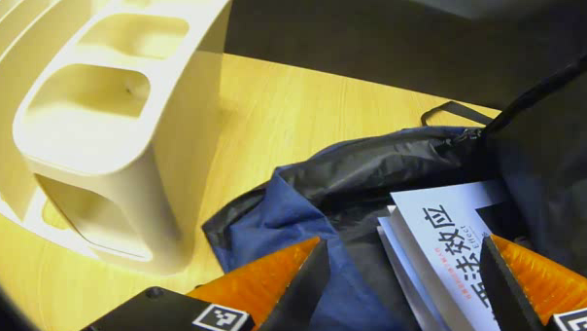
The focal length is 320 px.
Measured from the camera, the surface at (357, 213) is 25.8 centimeters away.
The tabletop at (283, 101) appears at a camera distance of 43.7 centimeters.
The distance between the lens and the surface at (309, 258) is 13.6 centimeters.
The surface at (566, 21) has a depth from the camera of 31.0 centimeters.
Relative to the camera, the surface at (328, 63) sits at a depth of 51.0 centimeters.
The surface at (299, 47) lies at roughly 49.3 centimeters from the camera.
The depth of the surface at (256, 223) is 23.8 centimeters.
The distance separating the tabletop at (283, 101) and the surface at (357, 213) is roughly 24.3 centimeters.
